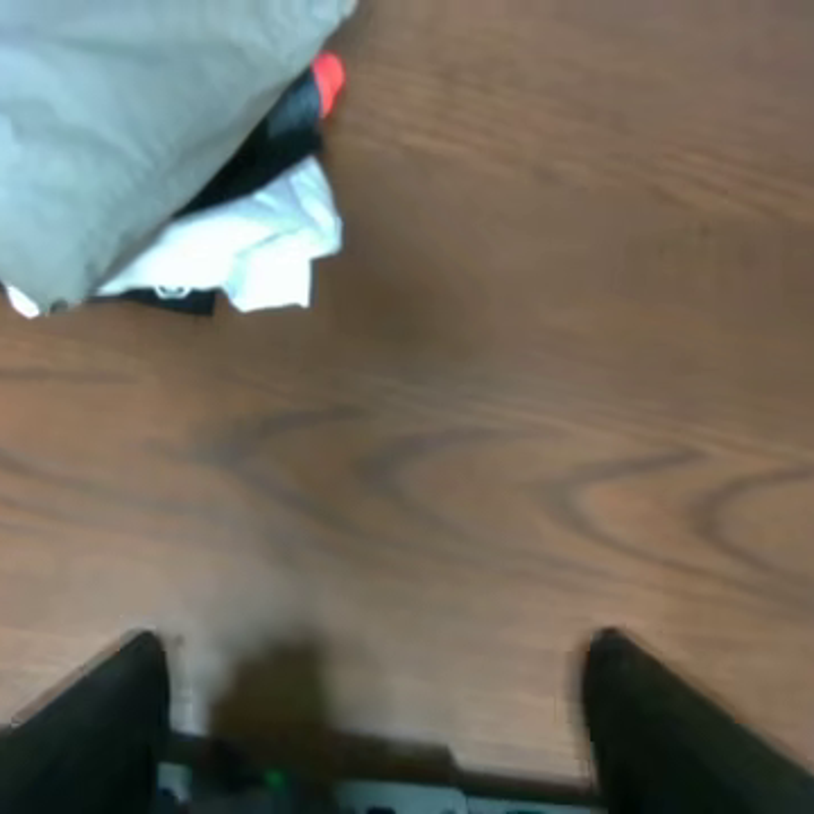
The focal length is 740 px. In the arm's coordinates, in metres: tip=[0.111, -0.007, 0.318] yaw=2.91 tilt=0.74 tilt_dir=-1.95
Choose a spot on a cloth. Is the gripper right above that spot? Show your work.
Cloth: pixel (53, 114)
Where the gripper would land: (297, 623)
Error right in the image ≈ -0.114 m
Error up in the image ≈ 0.205 m
Image right, in the arm's axes = (cos(yaw), sin(yaw)) = (cos(2.91), sin(2.91)) = (-0.973, 0.230)
Image up, in the arm's axes = (-sin(yaw), cos(yaw)) = (-0.230, -0.973)
Move = error right · image right + error up · image up = -0.114 · (-0.973, 0.230) + 0.205 · (-0.230, -0.973) = (0.064, -0.226) m
Target = tip + move = (0.111, -0.007) + (0.064, -0.226) = (0.175, -0.233) m
Length of the move = √(0.064² + (-0.226)²) = 0.235 m
Lined up (within 0.02 m)? 0.235 ≥ 0.02, so no
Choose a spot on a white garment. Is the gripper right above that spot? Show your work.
White garment: pixel (245, 247)
Where the gripper would land: (297, 623)
Error right in the image ≈ -0.038 m
Error up in the image ≈ 0.206 m
Image right, in the arm's axes = (cos(yaw), sin(yaw)) = (cos(2.91), sin(2.91)) = (-0.973, 0.230)
Image up, in the arm's axes = (-sin(yaw), cos(yaw)) = (-0.230, -0.973)
Move = error right · image right + error up · image up = -0.038 · (-0.973, 0.230) + 0.206 · (-0.230, -0.973) = (-0.010, -0.209) m
Target = tip + move = (0.111, -0.007) + (-0.010, -0.209) = (0.101, -0.216) m
Length of the move = √((-0.010)² + (-0.209)²) = 0.209 m
Lined up (within 0.02 m)? 0.209 ≥ 0.02, so no
